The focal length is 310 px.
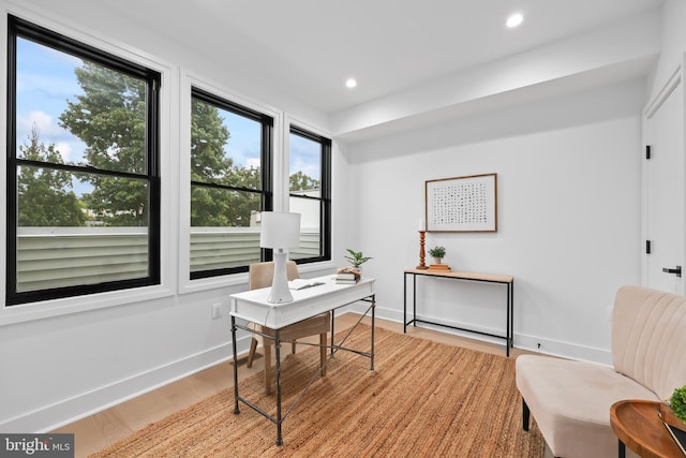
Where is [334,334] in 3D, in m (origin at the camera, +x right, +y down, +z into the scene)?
(-0.09, 1.19, 3.46)

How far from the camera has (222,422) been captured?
191 cm

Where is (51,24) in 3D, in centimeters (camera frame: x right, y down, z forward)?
(-178, -125, 187)

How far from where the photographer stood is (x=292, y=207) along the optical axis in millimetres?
3752

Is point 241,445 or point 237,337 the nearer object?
point 241,445

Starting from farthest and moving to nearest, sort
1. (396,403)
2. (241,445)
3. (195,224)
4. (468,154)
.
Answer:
(468,154), (195,224), (396,403), (241,445)

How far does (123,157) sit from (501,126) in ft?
11.4

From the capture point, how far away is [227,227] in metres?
2.99

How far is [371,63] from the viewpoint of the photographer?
290 centimetres

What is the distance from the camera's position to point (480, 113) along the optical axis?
3324 mm

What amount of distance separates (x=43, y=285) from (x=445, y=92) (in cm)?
362

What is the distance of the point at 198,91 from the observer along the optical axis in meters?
2.70

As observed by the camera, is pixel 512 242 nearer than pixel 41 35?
No

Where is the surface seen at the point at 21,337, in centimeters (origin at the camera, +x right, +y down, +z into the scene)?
(-186, 63, 177)

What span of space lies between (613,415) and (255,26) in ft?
9.94

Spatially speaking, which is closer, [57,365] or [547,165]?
[57,365]

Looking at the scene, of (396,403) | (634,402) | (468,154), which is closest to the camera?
(634,402)

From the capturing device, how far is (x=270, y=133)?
3328mm

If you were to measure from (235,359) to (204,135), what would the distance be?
1.97 m

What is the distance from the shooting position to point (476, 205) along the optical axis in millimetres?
3373

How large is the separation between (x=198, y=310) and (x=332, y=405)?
1.39m

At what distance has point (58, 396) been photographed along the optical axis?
1.88 meters

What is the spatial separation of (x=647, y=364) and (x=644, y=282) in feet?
4.53
